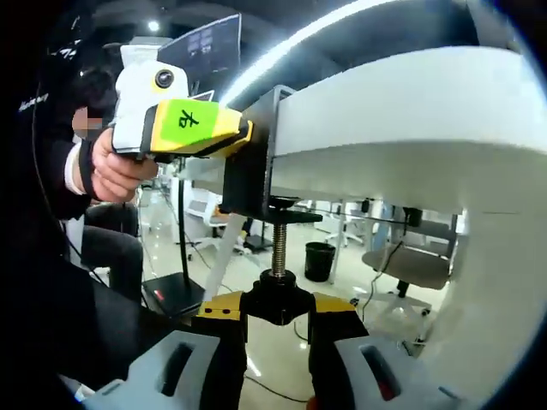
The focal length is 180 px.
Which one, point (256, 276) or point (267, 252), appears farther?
point (267, 252)

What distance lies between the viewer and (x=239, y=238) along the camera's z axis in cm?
193.9

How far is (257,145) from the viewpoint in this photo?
0.238 feet

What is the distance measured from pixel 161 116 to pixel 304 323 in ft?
3.522

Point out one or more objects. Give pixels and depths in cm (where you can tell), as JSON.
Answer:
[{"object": "white desk", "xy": [411, 103]}, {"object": "black knob", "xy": [278, 300], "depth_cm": 9.0}, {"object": "threaded screw", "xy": [279, 247], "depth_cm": 9.9}, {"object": "bin", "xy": [318, 257], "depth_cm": 137.5}, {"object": "black clamp fixture", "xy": [248, 175], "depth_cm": 8.0}]

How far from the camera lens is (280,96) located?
6.5cm

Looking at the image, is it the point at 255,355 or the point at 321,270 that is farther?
the point at 321,270

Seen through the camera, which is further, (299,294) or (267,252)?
(267,252)

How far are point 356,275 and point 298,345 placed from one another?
104.6 cm

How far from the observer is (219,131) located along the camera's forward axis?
0.236 ft

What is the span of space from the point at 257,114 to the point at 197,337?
0.324 feet

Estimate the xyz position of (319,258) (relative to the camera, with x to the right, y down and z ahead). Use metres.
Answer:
(0.364, 0.425, 1.374)

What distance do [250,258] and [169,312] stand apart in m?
1.126

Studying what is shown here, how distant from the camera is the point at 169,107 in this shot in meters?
0.070

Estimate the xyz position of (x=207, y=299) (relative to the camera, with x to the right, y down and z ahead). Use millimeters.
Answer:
(-325, 460, 762)

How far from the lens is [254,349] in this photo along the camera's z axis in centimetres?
62.9

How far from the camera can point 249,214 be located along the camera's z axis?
7.8cm

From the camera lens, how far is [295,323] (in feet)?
2.757
